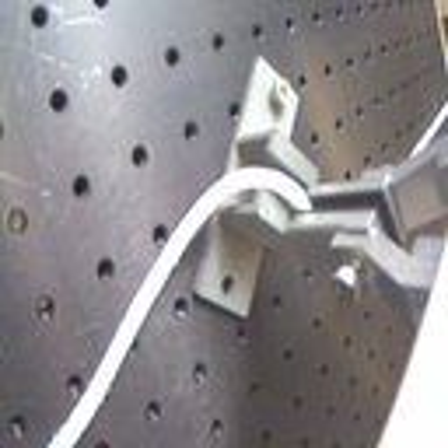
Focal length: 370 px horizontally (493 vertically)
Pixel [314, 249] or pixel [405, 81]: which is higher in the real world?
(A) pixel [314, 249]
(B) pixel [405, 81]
A
